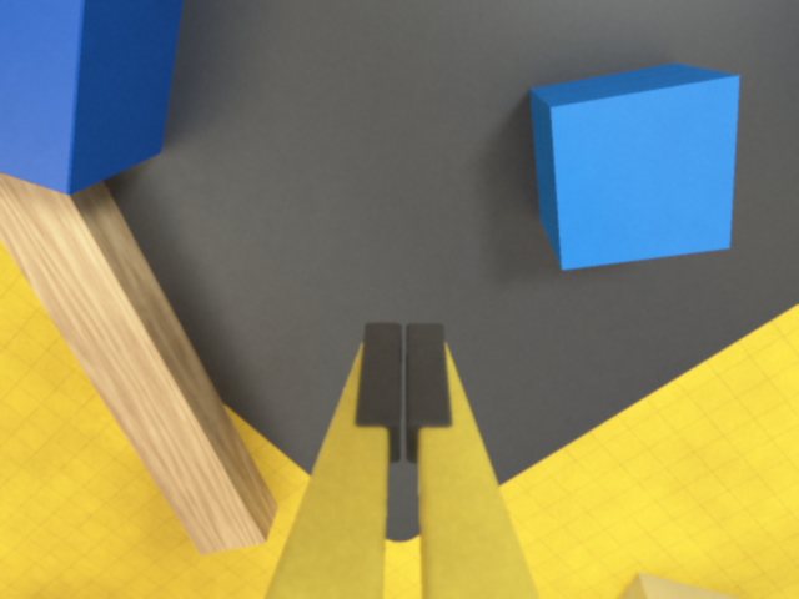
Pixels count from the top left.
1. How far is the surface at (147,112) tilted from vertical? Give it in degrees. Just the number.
0
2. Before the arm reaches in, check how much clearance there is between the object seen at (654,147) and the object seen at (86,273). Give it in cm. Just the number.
14
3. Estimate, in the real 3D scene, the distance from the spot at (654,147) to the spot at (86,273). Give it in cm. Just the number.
18
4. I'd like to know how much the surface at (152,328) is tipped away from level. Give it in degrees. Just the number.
89
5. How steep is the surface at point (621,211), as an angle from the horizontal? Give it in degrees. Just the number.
0
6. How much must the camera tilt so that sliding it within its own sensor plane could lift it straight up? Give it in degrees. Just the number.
64
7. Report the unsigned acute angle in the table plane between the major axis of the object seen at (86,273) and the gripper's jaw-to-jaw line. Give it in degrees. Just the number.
71
